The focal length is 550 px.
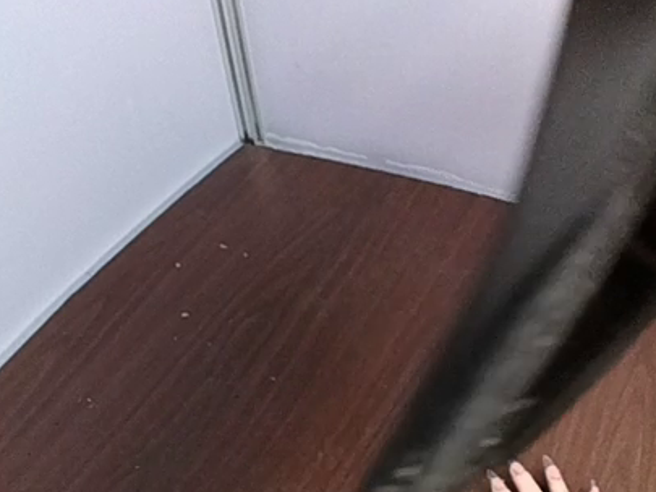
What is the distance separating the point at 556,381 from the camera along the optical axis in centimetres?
6.6

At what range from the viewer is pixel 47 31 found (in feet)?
1.73

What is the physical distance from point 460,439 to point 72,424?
0.51 m

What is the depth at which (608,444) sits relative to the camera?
395mm

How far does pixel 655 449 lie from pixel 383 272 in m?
0.33

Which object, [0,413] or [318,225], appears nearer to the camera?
[0,413]

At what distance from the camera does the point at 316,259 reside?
0.61m

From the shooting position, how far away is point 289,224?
669mm

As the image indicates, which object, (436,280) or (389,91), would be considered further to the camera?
(389,91)

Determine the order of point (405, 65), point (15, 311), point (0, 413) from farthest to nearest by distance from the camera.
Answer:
point (405, 65), point (15, 311), point (0, 413)

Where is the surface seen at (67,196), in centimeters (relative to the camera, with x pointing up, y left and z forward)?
(6.5, 31.4, 60.8)

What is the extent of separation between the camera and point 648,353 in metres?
0.46

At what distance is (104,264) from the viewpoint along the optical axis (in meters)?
0.65

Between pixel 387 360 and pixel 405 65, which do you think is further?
pixel 405 65

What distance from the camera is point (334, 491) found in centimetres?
39.6

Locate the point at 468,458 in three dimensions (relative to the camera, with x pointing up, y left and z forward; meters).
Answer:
(-0.022, -0.015, 0.053)

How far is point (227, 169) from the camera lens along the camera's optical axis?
791mm

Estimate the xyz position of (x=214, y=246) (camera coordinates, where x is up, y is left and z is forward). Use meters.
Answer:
(0.000, 0.137, 0.650)

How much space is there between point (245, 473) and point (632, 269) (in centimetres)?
40.0

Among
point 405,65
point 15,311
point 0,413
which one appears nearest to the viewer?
point 0,413

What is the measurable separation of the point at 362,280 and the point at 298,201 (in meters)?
0.17

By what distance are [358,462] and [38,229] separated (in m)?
0.45

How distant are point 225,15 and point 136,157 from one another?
0.25 m
